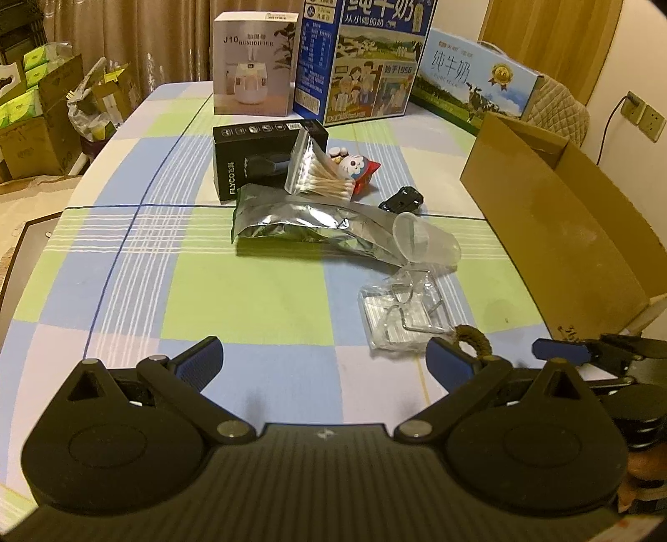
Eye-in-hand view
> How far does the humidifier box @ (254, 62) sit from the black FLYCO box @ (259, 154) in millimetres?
238 mm
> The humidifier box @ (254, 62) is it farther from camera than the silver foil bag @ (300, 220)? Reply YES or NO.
YES
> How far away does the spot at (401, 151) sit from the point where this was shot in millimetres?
487 mm
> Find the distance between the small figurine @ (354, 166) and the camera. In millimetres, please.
358 mm
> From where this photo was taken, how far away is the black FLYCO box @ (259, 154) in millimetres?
316 mm
